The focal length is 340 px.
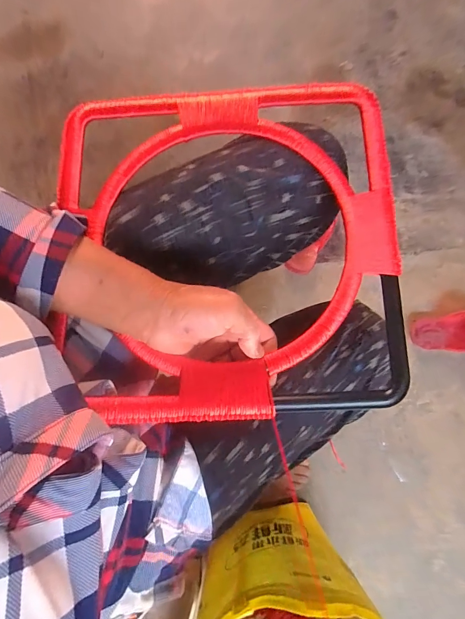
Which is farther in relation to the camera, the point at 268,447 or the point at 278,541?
the point at 278,541

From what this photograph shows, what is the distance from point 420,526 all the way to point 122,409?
0.704 meters

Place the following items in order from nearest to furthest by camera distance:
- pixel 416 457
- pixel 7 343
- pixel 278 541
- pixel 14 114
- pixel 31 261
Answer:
pixel 7 343, pixel 31 261, pixel 278 541, pixel 416 457, pixel 14 114

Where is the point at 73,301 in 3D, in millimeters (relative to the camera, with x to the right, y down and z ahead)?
(-131, -6, 281)

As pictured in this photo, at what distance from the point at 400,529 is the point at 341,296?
0.619 metres

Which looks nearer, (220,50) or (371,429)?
(371,429)

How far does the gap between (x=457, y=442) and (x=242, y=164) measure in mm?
731

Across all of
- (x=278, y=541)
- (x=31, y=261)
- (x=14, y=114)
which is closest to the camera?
(x=31, y=261)

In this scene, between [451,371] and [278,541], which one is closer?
[278,541]

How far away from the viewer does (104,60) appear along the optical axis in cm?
93.0

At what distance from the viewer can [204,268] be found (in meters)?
0.370

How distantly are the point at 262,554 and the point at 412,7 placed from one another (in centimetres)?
136.8

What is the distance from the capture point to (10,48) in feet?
3.110

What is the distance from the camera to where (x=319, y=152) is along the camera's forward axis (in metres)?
0.341

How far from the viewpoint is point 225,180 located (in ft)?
1.096

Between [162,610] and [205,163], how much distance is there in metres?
0.792

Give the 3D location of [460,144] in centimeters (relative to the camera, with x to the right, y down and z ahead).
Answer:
(57.7, -41.6, 86.0)

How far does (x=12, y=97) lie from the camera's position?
39.40 inches

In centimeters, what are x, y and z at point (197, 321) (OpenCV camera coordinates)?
(-2.8, 1.0, 27.8)

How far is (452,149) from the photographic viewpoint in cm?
86.4

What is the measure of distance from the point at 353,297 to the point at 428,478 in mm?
610

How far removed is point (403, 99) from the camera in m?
0.910

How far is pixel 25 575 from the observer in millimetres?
187
